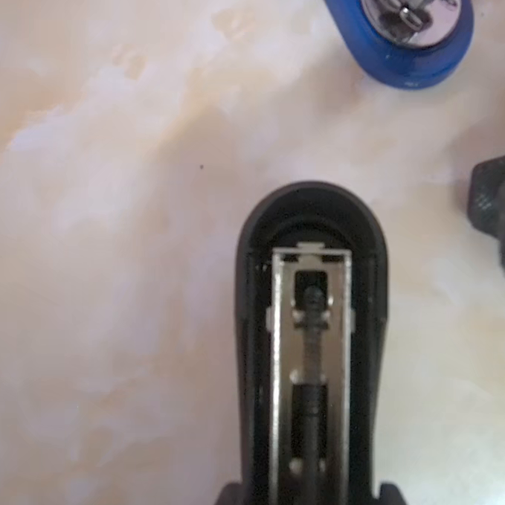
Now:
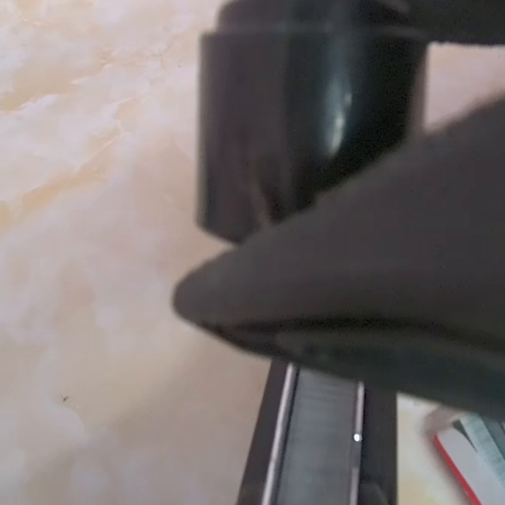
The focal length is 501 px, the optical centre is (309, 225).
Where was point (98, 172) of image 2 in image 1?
out of view
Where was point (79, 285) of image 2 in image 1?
out of view
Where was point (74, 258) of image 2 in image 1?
out of view
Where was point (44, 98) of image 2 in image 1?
out of view
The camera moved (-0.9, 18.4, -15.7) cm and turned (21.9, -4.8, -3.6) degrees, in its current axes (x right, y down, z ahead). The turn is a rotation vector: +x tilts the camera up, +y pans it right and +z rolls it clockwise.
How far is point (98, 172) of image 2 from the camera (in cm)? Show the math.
In image 1: out of view, so can't triangulate
Depth by eye ~ 20.5 cm
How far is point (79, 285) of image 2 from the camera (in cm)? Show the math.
In image 1: out of view, so can't triangulate
Depth by eye ~ 18.1 cm
